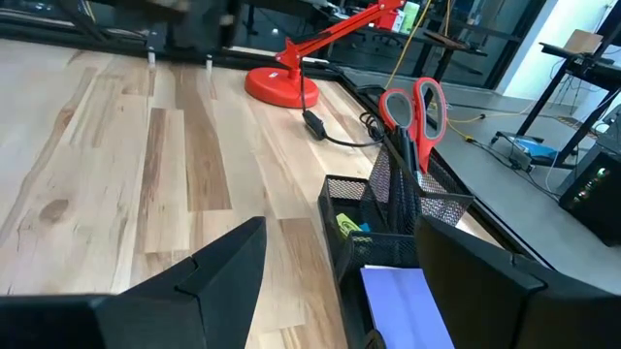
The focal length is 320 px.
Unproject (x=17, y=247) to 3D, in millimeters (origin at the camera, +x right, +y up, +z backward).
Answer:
(-230, -56, -240)

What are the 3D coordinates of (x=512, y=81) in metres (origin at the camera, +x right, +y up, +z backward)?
(3.152, 1.504, -5.005)

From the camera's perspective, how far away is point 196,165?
0.38m

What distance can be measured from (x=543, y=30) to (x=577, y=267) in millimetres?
4309

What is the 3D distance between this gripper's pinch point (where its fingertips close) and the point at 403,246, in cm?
19.4

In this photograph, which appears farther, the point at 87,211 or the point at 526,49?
the point at 526,49

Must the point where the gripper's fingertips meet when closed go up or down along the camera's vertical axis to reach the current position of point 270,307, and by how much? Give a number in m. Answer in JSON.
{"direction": "down", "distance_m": 0.089}

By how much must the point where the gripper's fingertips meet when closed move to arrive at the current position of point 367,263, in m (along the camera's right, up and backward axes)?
(0.035, -0.060, -0.171)

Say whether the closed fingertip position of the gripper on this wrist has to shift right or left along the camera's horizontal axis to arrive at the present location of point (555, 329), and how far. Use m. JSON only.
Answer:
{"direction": "right", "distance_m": 0.030}

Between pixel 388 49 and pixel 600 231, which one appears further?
pixel 388 49

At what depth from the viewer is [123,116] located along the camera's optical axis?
42.4 centimetres

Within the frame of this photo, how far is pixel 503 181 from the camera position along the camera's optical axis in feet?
8.52

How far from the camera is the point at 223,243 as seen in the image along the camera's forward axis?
0.08 m

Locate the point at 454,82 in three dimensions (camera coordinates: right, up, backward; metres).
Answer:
(2.218, 1.489, -5.029)

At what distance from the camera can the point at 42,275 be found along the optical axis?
0.745ft

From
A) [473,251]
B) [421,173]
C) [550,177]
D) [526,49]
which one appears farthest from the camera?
[526,49]

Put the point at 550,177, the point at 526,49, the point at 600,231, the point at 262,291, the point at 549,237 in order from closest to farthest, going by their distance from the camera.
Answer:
the point at 262,291
the point at 549,237
the point at 600,231
the point at 550,177
the point at 526,49

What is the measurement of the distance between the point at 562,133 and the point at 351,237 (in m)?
4.61

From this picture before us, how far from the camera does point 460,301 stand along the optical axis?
3.13 inches

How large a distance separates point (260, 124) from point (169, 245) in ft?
0.90

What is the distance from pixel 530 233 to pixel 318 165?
2.18 m

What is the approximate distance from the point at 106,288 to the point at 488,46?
230.99 inches

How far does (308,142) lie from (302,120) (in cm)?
7.7

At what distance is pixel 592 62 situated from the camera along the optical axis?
2376mm

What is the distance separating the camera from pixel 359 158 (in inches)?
19.64

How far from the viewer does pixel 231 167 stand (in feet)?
1.29

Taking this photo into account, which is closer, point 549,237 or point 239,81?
point 239,81
